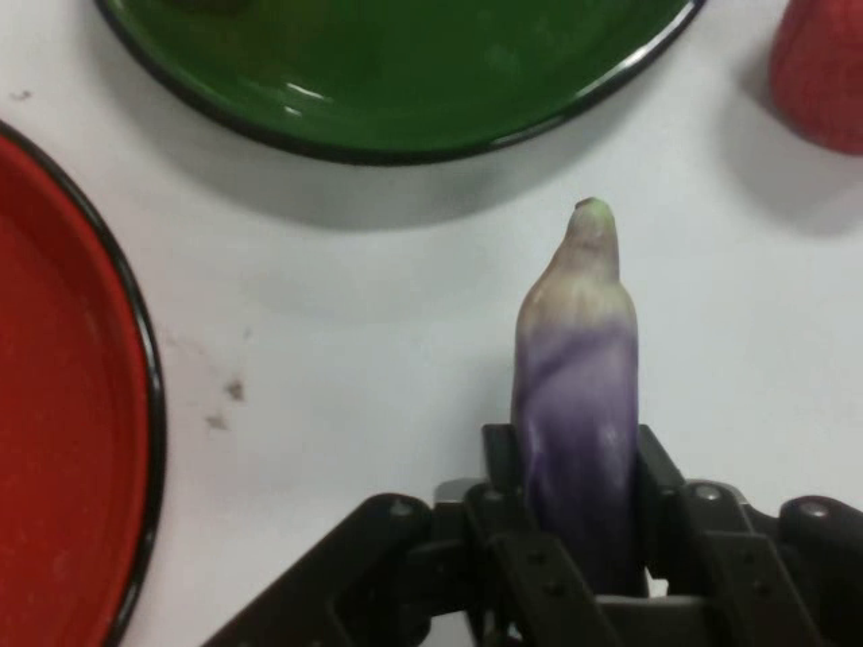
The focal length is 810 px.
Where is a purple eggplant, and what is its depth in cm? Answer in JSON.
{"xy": [576, 336], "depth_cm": 15.8}
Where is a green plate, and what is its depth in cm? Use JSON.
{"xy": [375, 81], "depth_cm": 25.9}
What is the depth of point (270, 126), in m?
0.240
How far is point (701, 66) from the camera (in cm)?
25.9
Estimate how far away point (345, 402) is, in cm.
24.6
